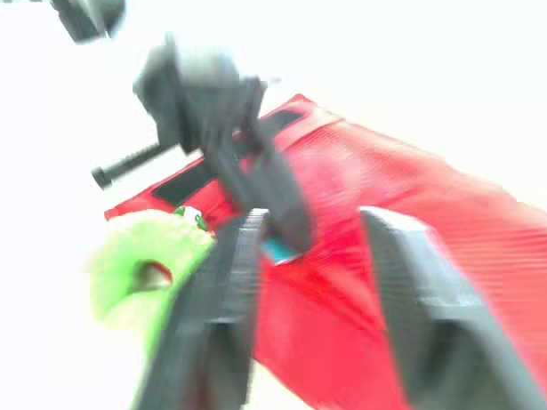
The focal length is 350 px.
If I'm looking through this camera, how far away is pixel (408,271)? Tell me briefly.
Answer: Maybe 6.9 centimeters.
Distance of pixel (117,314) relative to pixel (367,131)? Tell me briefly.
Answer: Somewhere around 21.2 centimeters.
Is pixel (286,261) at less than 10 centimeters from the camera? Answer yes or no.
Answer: No
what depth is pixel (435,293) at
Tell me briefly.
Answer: 6.3 centimeters, roughly.
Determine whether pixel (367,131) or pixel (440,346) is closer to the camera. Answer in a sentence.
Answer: It looks like pixel (440,346) is nearer.
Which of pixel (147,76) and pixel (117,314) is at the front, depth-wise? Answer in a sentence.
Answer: I'd say pixel (147,76).
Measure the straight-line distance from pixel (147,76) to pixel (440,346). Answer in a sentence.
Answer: They're about 13.4 centimeters apart.
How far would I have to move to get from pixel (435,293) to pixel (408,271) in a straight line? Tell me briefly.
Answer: 0.7 centimeters or so.
